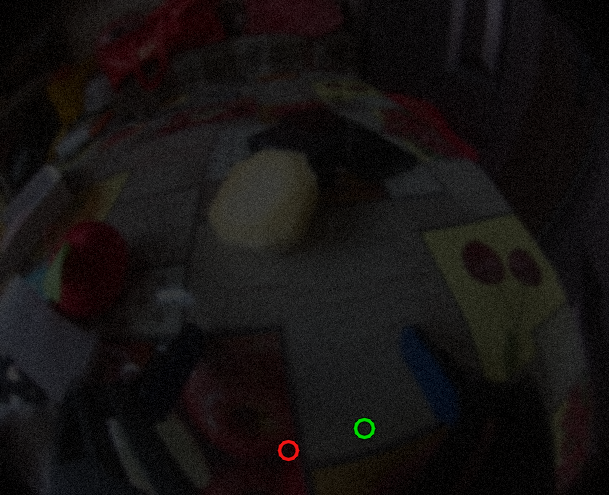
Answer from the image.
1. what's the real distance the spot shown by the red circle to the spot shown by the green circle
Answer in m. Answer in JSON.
{"estimate_m": 0.036}
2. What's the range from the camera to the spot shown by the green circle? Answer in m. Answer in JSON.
{"estimate_m": 0.084}
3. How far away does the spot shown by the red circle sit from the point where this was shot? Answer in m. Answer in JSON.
{"estimate_m": 0.079}
